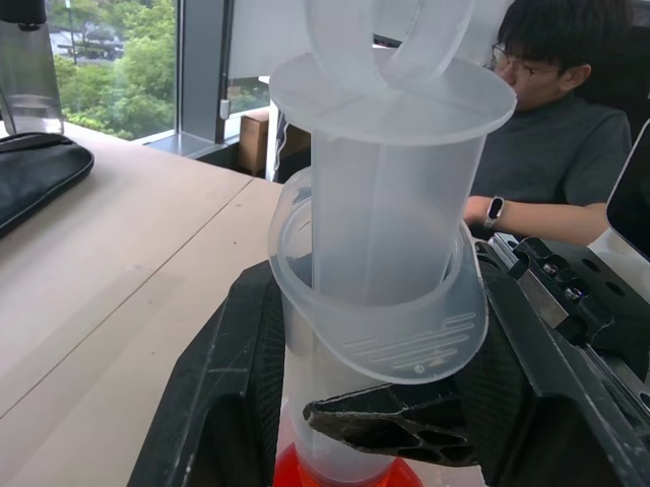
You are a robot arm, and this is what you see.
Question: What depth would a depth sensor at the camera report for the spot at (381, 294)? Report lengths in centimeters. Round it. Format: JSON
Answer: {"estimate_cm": 7}

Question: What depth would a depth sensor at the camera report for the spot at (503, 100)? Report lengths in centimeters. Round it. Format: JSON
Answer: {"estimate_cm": 6}

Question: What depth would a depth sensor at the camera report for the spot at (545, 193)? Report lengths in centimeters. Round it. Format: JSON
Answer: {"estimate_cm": 86}

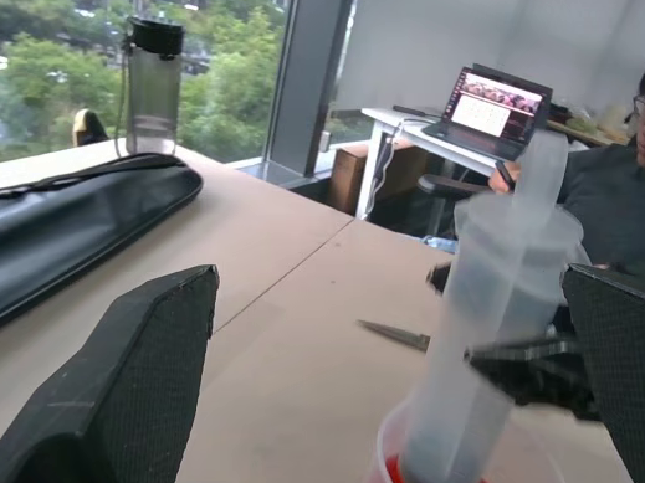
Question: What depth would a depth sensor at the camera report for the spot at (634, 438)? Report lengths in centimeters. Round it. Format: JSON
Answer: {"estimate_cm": 7}

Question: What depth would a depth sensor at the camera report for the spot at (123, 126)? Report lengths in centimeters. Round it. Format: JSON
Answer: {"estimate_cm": 80}

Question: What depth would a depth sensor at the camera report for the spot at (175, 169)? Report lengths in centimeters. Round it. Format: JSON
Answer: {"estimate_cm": 71}

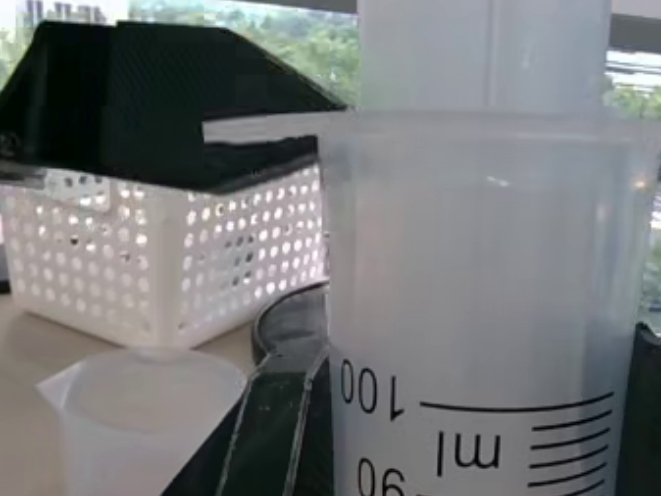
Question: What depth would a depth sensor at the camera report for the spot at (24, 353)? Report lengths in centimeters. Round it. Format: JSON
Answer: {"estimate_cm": 47}

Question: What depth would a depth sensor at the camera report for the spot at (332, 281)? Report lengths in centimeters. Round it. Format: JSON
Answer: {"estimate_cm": 9}

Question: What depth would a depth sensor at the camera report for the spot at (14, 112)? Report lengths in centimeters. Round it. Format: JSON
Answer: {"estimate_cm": 15}

